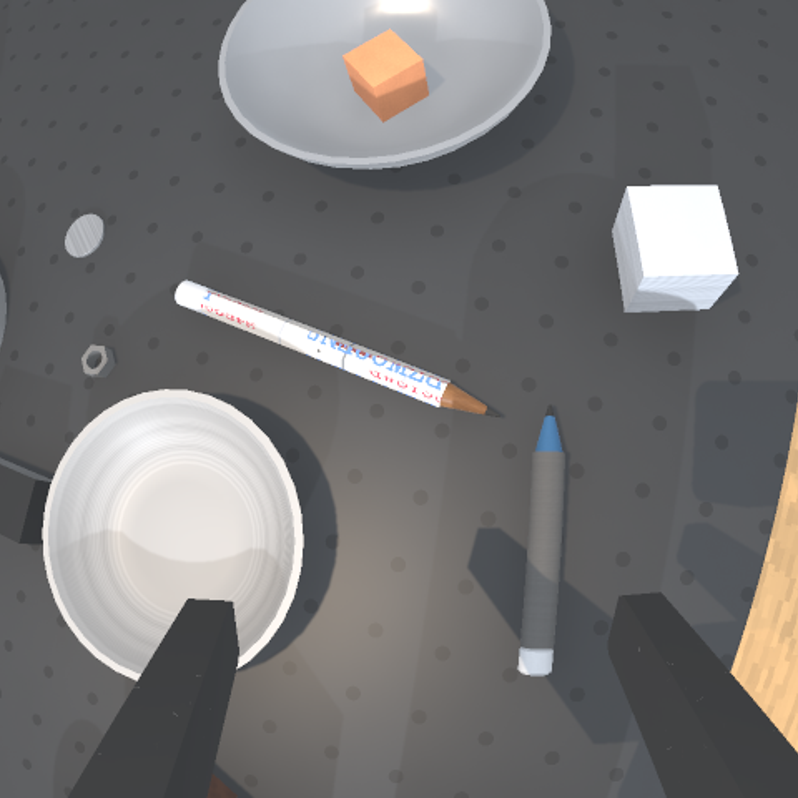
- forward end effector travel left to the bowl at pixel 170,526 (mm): 130
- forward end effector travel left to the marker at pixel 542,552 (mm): 97
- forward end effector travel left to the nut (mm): 174
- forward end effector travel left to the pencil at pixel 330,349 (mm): 148
